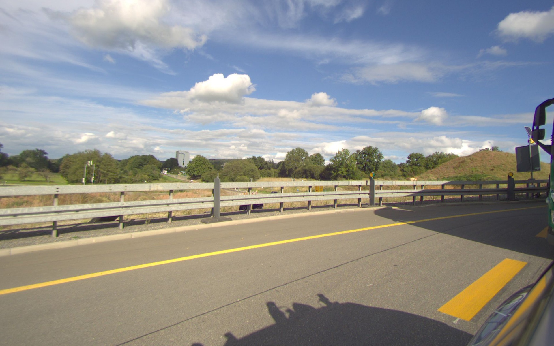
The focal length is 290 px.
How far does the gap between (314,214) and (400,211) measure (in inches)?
138

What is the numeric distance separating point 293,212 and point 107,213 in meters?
5.87

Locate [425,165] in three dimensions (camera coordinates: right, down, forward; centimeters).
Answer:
(919, -22, 1729)

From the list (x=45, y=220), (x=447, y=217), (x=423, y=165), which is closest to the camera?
(x=45, y=220)

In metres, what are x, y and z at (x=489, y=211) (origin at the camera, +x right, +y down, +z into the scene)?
(8.47, 1.56, 11.22)

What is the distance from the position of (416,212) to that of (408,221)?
231 cm

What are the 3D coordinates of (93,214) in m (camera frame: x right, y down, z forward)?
(-4.00, 0.95, 6.37)

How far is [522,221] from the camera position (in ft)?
29.2

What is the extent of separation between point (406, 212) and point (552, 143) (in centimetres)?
580

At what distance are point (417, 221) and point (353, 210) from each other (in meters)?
2.75

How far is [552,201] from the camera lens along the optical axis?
5.06 m

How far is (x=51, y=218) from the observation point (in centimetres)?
586

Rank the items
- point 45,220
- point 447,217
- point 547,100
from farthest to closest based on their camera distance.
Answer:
1. point 447,217
2. point 45,220
3. point 547,100

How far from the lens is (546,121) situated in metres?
5.36

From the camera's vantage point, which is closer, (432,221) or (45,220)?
(45,220)

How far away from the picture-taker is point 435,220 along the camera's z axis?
29.2 ft

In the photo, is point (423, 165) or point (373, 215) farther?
point (423, 165)

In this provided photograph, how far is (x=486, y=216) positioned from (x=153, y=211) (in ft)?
34.7

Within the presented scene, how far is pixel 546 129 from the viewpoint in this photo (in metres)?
5.32

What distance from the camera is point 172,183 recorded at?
7.79m

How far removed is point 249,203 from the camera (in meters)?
9.15

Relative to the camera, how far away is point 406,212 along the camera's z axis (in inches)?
426

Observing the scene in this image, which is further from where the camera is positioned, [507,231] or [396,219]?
[396,219]
